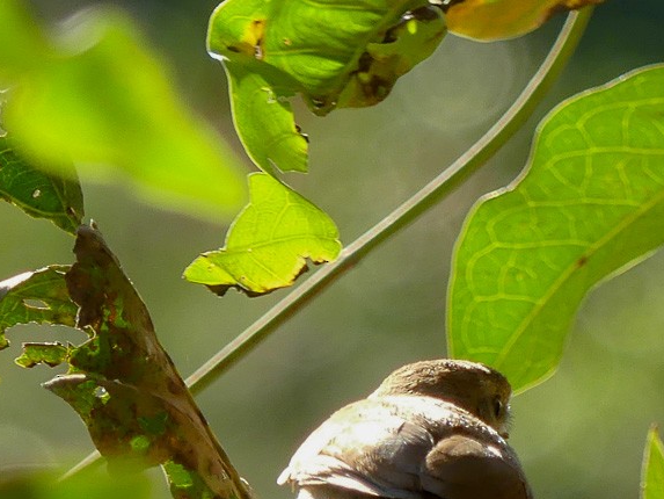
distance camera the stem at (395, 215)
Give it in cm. 39.4 cm
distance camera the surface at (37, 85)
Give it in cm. 20.0 cm
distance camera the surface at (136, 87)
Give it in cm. 19.8 cm
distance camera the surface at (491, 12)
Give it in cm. 37.5 cm
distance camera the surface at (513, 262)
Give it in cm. 43.4 cm
